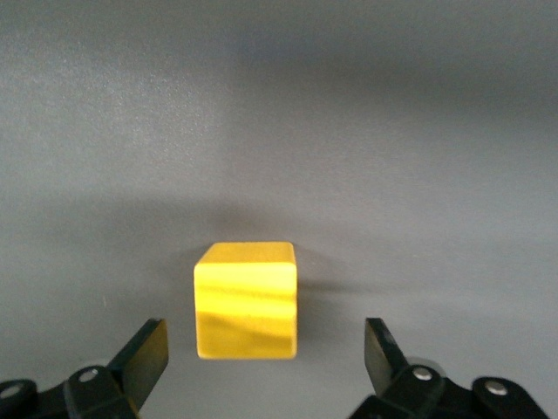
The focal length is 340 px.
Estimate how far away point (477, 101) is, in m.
0.203
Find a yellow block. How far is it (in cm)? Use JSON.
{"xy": [245, 281], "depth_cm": 16.1}
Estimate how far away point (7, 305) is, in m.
0.214
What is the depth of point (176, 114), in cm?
20.2
